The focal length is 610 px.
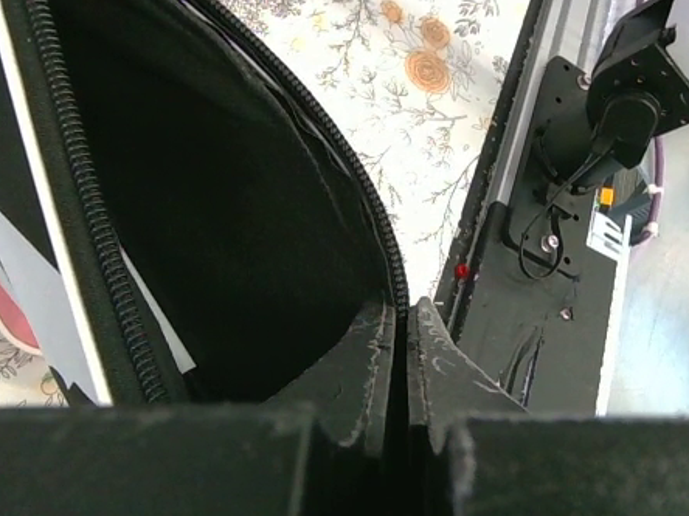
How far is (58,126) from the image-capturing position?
11.1 cm

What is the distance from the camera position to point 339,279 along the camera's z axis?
151mm

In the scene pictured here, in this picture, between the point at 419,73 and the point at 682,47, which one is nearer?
the point at 682,47

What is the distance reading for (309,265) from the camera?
0.511 ft

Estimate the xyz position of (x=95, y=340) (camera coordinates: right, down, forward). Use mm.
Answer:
(-43, 14, 111)

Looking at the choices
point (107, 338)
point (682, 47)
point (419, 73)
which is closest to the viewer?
point (107, 338)

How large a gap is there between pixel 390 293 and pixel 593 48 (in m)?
0.514

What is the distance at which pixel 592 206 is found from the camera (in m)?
0.473

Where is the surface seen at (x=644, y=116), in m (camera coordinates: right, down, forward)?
(0.190, -0.089, 0.362)

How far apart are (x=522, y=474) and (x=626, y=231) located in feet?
1.684

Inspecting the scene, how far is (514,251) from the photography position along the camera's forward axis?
1.434 feet

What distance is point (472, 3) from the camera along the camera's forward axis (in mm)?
508

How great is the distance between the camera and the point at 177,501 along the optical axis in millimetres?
33

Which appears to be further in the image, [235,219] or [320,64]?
[320,64]

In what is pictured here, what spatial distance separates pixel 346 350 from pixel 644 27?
35.8 cm

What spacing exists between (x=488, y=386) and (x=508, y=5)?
517mm

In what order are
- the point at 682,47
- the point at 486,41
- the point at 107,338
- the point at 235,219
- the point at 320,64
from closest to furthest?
1. the point at 107,338
2. the point at 235,219
3. the point at 682,47
4. the point at 320,64
5. the point at 486,41

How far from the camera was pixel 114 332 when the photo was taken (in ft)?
0.366

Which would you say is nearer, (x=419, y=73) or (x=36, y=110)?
(x=36, y=110)

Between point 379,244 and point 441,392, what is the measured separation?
0.175ft

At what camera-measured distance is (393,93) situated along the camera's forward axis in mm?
445

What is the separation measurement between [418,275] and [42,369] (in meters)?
0.222

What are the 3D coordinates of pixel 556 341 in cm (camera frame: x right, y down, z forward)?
(15.3, 6.0, 42.5)
